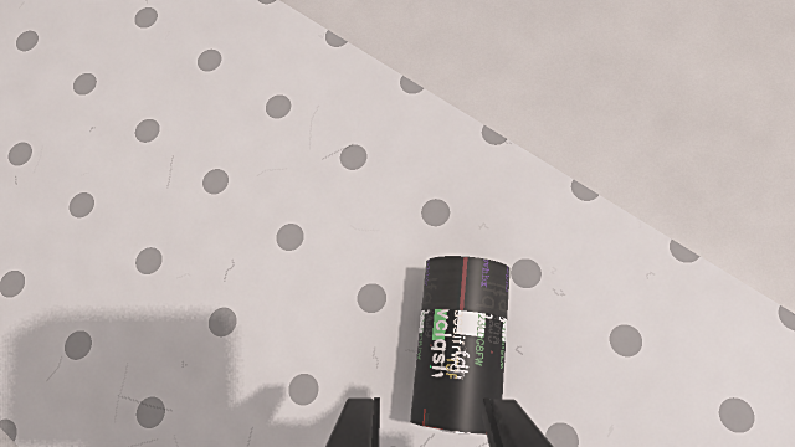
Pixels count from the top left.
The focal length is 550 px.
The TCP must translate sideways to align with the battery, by 1.5 centimetres to the right.
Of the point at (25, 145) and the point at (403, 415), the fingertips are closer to the point at (403, 415).
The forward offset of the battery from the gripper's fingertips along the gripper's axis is 6.6 centimetres.
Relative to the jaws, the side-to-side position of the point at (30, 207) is 18.2 centimetres to the left.
